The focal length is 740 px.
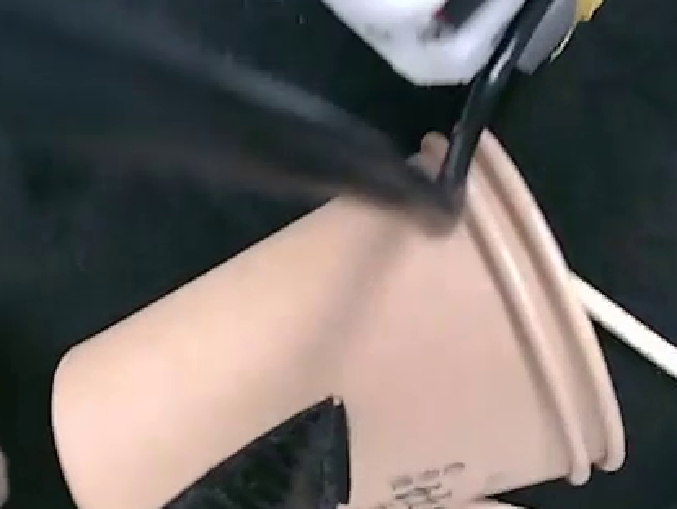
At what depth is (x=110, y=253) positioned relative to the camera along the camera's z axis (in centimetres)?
18.6

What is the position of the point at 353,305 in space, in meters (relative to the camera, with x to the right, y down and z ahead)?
(0.003, 0.010, 0.139)

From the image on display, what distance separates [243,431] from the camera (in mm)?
144

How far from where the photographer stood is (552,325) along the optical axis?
13.0 cm

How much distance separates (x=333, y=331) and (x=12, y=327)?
91 mm

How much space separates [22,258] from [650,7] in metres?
0.170

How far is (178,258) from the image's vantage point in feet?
0.610

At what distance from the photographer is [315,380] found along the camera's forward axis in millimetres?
141

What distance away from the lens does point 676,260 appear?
0.629ft

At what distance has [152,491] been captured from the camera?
0.478 ft

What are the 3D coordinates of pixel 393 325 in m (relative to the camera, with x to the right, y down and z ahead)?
(0.010, 0.013, 0.137)

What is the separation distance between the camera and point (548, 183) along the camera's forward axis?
0.618 ft

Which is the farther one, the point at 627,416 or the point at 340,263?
the point at 627,416

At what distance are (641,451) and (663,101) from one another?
0.092 meters

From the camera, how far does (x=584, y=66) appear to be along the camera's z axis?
0.189 meters

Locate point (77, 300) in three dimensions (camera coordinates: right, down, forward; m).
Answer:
(-0.064, 0.012, 0.186)

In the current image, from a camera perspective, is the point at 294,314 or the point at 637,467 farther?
the point at 637,467

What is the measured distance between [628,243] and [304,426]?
0.373 feet

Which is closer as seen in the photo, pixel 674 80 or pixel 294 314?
pixel 294 314

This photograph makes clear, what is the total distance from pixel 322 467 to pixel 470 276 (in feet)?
0.139
